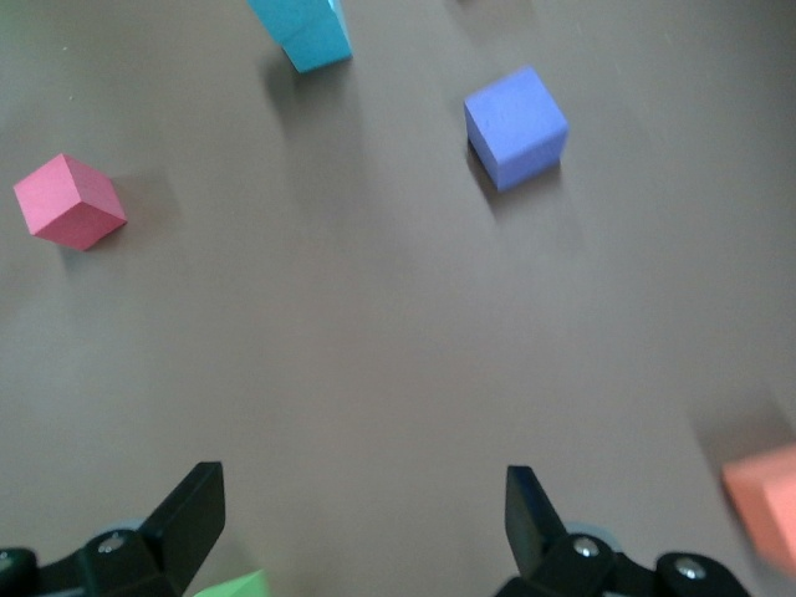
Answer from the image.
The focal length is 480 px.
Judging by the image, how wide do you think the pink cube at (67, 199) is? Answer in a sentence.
From the image, the width of the pink cube at (67, 199) is estimated at 9.1 centimeters.
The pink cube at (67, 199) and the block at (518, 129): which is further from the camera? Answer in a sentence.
Between the pink cube at (67, 199) and the block at (518, 129), the object deeper in the scene is the pink cube.
